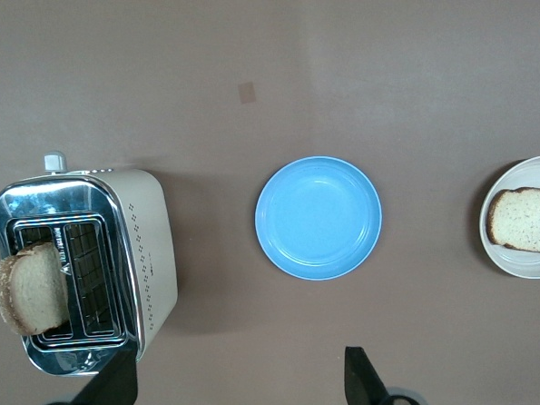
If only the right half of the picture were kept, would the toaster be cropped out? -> yes
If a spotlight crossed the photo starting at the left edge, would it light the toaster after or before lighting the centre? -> before
